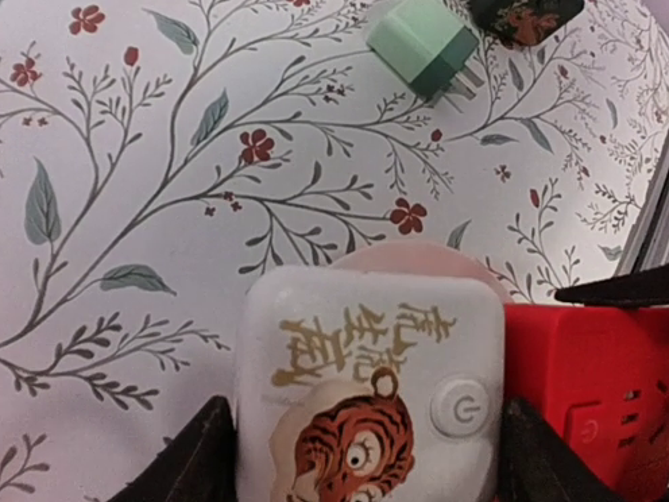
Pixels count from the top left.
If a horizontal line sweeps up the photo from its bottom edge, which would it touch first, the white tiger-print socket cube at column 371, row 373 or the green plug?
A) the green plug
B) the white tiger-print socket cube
B
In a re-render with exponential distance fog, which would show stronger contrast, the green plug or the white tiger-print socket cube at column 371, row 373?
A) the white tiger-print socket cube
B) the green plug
A
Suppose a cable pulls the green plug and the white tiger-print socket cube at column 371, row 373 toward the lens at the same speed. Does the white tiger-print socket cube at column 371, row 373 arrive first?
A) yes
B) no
A
